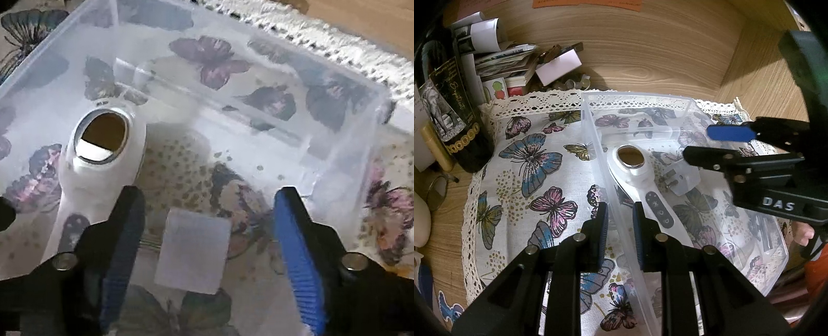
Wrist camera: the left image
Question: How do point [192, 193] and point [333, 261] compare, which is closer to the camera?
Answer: Looks like point [333, 261].

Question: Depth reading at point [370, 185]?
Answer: That's 208 mm.

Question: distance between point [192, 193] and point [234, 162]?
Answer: It comes to 32 mm.

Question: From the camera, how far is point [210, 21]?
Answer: That's 160 mm.

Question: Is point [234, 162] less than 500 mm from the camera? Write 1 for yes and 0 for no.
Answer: 1

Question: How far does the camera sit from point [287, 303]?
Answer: The depth is 174 mm.

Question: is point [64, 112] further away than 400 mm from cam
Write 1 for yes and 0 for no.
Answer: 0

